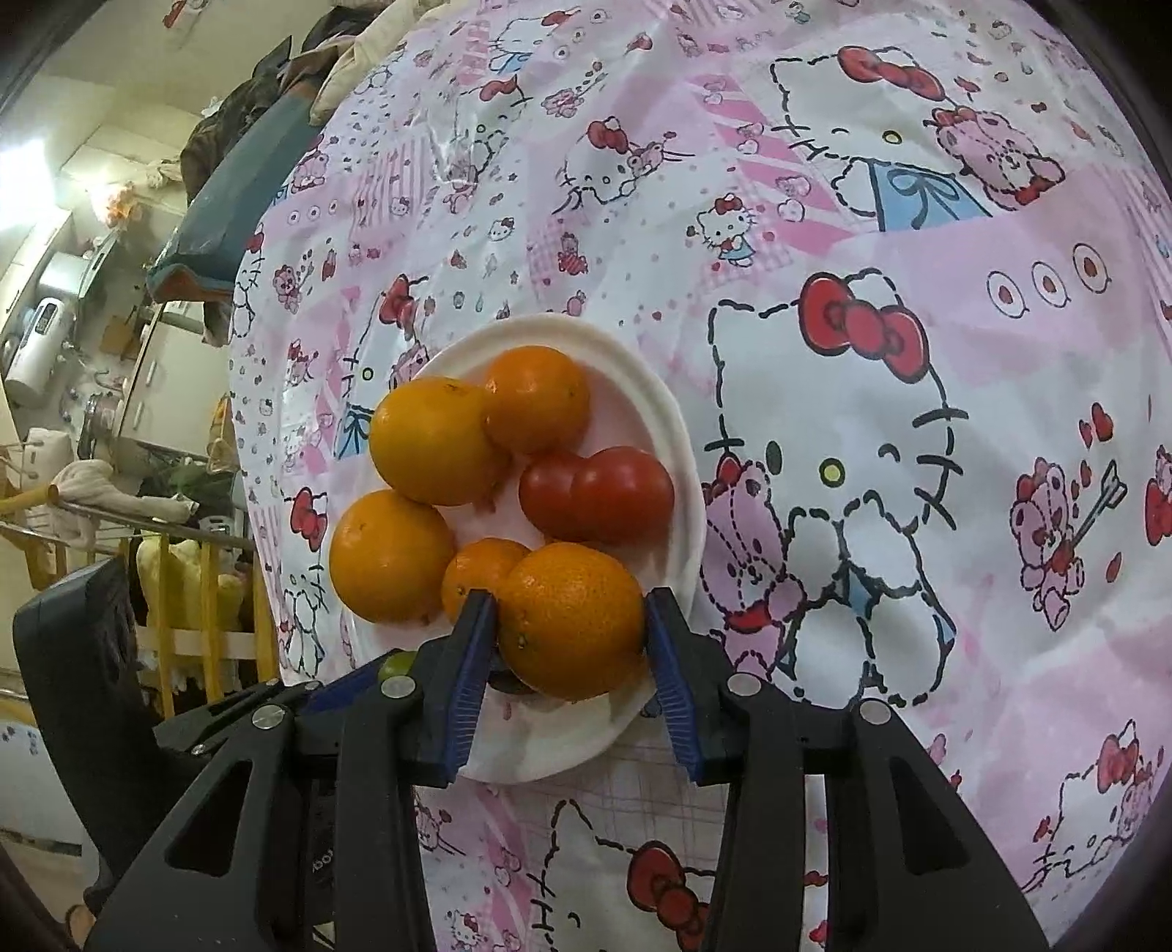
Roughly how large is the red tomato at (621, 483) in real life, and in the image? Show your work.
Actual span ≈ 2.9 cm
Opposite edges: (618, 447), (627, 541)
Apparent span = √((627 - 618)² + (541 - 447)²) = 94 px
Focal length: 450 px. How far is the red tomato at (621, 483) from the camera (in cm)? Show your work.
Distance = focal length × actual span / apparent span = 450 × 2.9 / 94 = 13.9 cm
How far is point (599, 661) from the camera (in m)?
0.11
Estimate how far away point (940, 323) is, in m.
0.09
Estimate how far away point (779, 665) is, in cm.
11.4
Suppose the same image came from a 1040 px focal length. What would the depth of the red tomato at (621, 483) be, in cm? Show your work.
Distance = focal length × actual span / apparent span = 1040 × 2.9 / 94 = 32.1 cm
